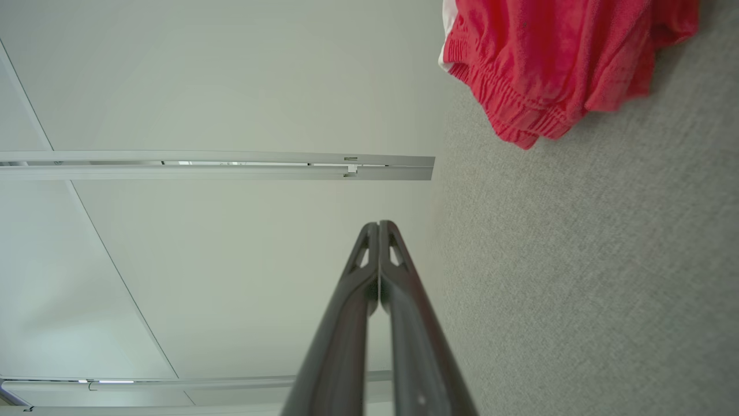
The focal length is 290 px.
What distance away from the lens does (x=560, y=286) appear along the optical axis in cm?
16.9

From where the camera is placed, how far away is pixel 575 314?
15.9 cm

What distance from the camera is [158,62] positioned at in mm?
640

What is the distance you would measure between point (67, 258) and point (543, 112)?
4.549ft

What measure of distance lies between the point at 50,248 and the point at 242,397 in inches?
39.98

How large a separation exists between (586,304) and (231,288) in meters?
1.09

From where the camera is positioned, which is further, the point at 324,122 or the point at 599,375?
the point at 324,122

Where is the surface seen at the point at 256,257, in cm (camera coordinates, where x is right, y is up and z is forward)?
(-37.6, -17.0, 95.8)

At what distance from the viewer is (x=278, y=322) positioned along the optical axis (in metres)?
1.14

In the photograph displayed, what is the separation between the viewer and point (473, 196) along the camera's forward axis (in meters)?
0.28

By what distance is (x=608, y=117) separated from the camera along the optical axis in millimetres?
137

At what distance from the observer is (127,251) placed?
3.043 ft

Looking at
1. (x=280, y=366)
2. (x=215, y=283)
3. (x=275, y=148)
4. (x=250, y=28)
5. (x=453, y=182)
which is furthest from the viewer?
(x=280, y=366)

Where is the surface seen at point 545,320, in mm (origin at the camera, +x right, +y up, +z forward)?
(115, -73, 182)

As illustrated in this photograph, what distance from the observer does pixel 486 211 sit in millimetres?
253

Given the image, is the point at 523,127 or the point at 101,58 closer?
the point at 523,127
